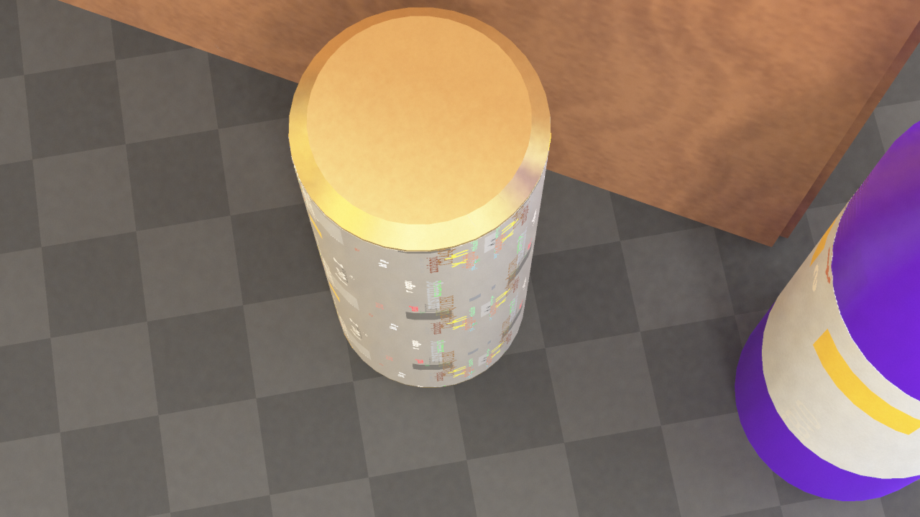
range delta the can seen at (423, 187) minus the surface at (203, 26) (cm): -14
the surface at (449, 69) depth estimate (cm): 30
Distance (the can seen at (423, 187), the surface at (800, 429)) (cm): 13
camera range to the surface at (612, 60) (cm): 36
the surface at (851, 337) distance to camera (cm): 31
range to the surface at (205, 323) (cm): 43
